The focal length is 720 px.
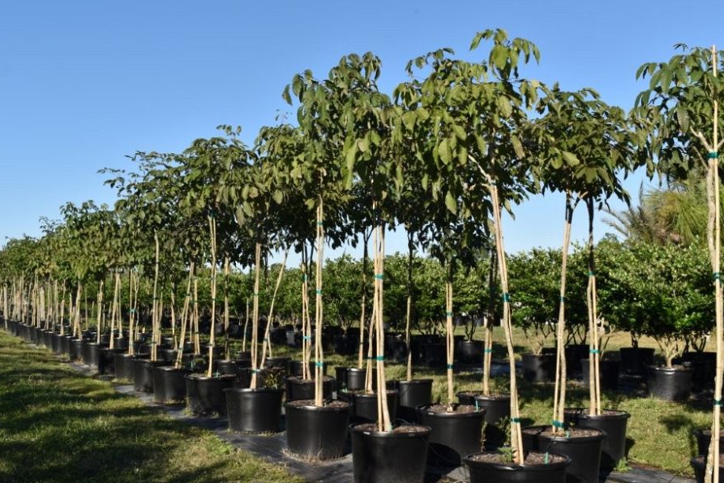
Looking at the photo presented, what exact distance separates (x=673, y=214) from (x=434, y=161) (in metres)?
18.7

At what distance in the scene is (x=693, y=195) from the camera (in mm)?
19057

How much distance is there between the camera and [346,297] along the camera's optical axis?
55.1 feet

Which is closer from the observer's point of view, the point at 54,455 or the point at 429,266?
the point at 54,455

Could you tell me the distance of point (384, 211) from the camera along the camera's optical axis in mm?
5756

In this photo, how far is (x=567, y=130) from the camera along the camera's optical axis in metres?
5.56

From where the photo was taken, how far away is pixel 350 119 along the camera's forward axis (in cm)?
494

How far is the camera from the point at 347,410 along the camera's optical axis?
634 centimetres

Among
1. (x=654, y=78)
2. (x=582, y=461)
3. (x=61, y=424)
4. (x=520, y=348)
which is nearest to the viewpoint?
(x=654, y=78)

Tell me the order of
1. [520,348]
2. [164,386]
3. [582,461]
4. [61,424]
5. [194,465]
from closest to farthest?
[582,461]
[194,465]
[61,424]
[164,386]
[520,348]

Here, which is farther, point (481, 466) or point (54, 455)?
point (54, 455)

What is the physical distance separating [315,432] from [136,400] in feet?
14.5

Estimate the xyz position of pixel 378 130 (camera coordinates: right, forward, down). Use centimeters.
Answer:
(12, 533, -82)

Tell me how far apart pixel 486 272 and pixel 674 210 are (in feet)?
31.3

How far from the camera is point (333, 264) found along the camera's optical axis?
57.3 ft

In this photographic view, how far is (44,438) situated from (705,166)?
6.24 meters

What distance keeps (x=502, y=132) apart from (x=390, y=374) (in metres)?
8.51

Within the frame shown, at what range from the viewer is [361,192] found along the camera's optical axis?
7.77 meters

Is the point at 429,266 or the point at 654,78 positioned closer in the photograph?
the point at 654,78

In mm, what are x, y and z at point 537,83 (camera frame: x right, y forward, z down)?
(1099, 4483, -995)

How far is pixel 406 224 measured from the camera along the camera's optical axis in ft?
24.7

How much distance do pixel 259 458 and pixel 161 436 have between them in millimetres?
1366

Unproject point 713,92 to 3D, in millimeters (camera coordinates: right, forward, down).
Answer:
(2043, 4132, -864)
